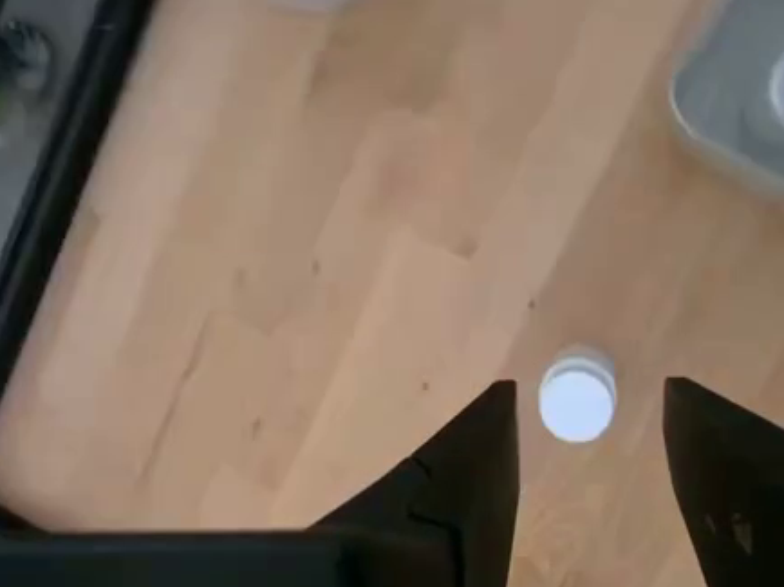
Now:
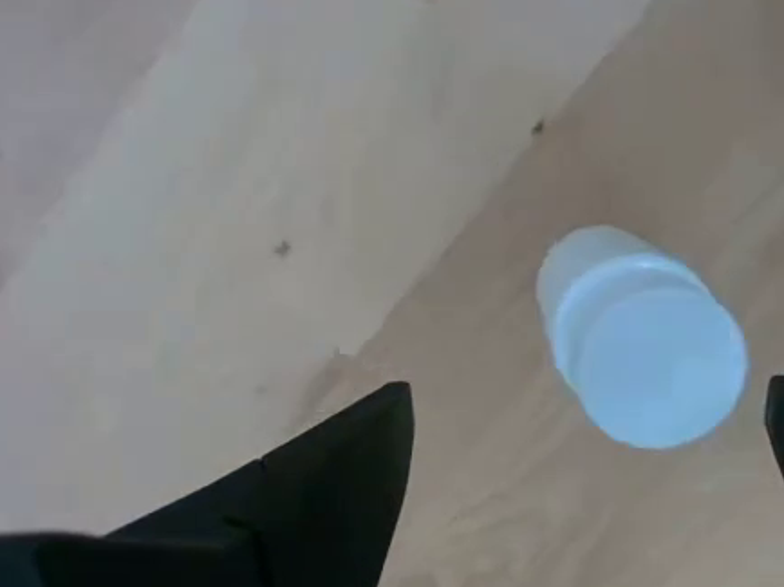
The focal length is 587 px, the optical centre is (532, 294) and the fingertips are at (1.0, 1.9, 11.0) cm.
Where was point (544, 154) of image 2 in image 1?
[538, 315]
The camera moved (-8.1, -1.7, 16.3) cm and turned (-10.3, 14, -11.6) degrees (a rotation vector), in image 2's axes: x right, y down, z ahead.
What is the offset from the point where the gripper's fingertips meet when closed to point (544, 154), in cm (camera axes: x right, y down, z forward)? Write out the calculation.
Same point in image 1: (538, 315)
Lens distortion: small
Without the rotation = (538, 315) rotated by (10.3, -14, 11.6) degrees = (398, 194)
Parallax in x = 398 - 544 = -146 px
Pixels from centre = 398 - 532 = -134 px
Depth = (focal length × move right - pixels from centre × move ahead) / parallax = (587 × (-8.1) - (-134) × 16.3) / (-146) = (-4754.7 - (-2184.2)) / (-146) = -2570.5 / (-146) = 17.6 cm
Right of the camera = (x - centre x) × depth / focal length = (544 - 532) × 17.6 / 587 = 0.4 cm
Down from the camera = (y - centre y) × depth / focal length = (154 - 294) × 17.6 / 587 = -4.2 cm
Offset = (right, down, depth) - fingertips = (0.4, -4.2, 17.6) - (1.0, 1.9, 11.0) = (-0.6, -6.1, 6.6) cm
Between the fingers? no
